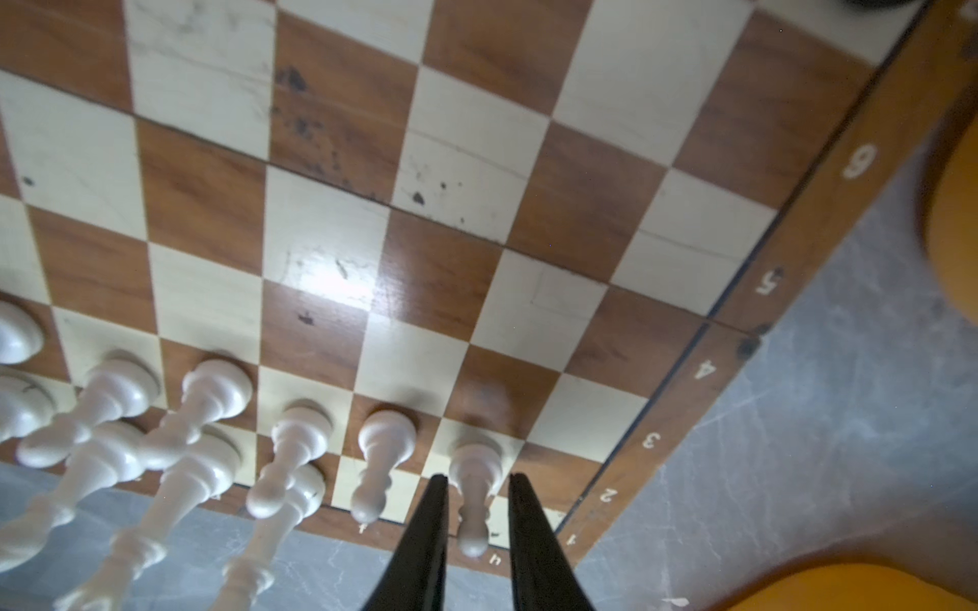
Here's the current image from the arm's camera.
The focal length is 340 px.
Q1. Current distance from fingertips to the white pawn @ column 477, row 460?
A1. 0.8 centimeters.

